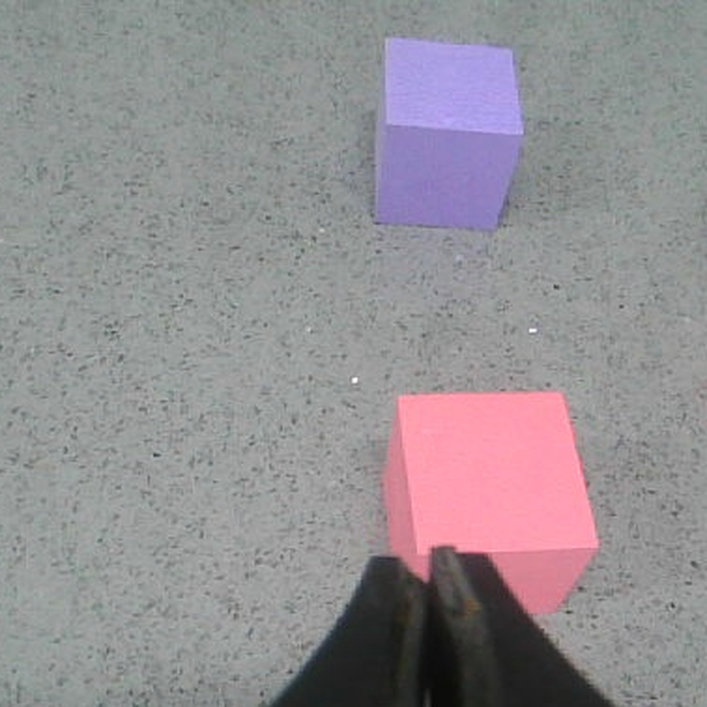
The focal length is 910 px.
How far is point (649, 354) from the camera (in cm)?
42.2
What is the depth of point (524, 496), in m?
0.301
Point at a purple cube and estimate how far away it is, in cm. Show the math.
Position in the image: (449, 116)
Edges: (443, 225), (456, 46)
Apparent size = √((456 - 443)² + (225 - 46)²) = 179 px
Real size ≈ 8.1 cm
Depth = focal length · real size / apparent size = 910 · 8.1 / 179 = 41.2 cm
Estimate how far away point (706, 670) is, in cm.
34.1
